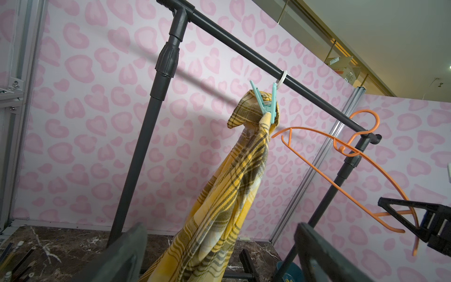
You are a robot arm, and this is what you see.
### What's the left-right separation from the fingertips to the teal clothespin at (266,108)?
7.1 centimeters to the right

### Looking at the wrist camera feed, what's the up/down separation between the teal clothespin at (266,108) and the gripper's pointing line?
2.0 centimeters up

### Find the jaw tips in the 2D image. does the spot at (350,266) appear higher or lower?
lower

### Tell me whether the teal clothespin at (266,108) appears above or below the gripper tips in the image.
above

